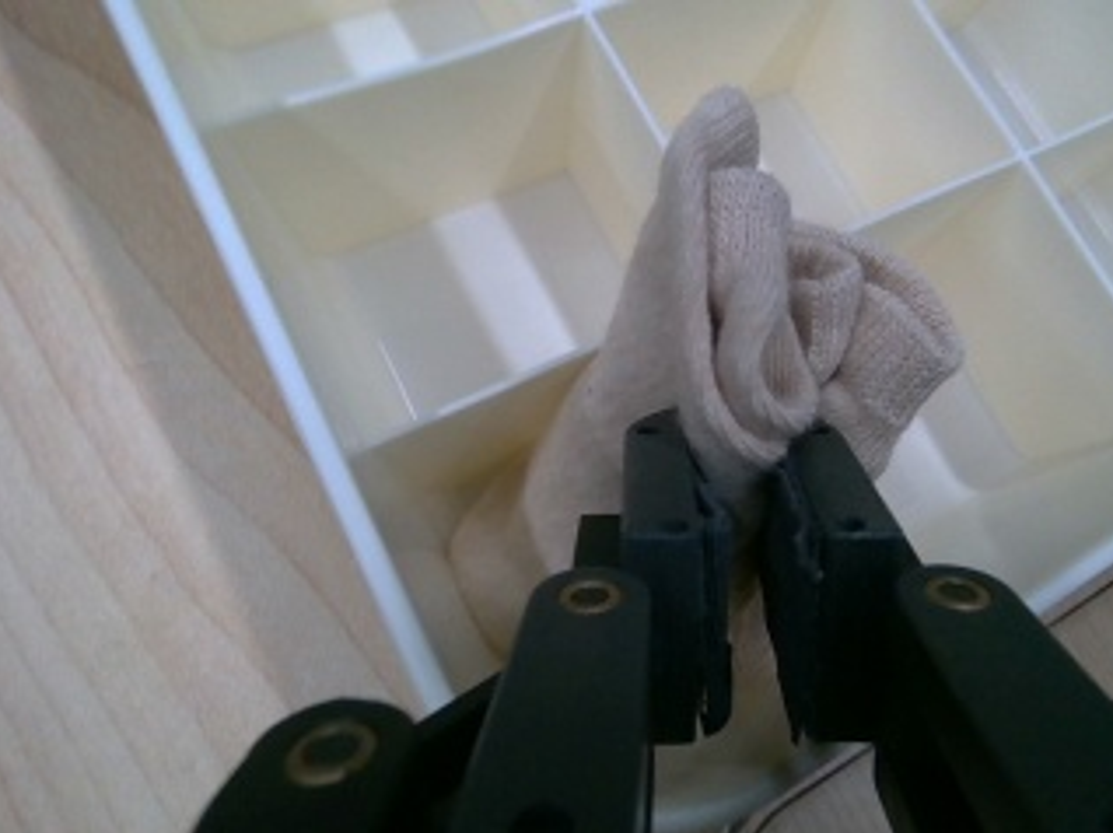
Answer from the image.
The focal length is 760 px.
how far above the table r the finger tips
5.3 cm
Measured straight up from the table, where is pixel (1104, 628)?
0.0 cm
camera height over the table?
16.0 cm
